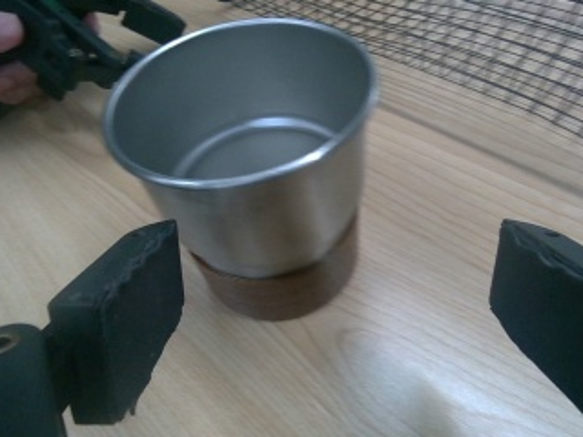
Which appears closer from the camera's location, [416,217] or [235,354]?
[235,354]

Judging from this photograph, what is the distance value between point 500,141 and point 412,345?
121 millimetres

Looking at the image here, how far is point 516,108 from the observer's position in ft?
0.699

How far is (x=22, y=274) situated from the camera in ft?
0.616

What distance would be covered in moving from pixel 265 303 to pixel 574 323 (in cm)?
9.7

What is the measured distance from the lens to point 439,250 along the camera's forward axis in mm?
166

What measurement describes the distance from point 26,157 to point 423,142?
0.764ft

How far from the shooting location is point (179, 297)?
9.1cm

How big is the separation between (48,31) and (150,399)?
179mm

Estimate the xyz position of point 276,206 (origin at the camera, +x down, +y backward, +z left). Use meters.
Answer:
(-0.003, -0.098, 0.004)

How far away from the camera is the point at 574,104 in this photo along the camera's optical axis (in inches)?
8.19

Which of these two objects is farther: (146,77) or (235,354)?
(235,354)

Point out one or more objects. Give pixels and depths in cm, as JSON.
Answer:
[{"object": "cup", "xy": [252, 153], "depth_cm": 14.7}, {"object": "dark brown round disc", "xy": [281, 294], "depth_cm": 13.9}]

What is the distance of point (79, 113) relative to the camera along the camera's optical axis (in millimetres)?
263

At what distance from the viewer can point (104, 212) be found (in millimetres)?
206

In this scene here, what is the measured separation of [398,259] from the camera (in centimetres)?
16.6

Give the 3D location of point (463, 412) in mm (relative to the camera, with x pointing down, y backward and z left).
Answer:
(64, -128, -57)

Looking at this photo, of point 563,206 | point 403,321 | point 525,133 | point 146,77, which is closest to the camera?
point 146,77
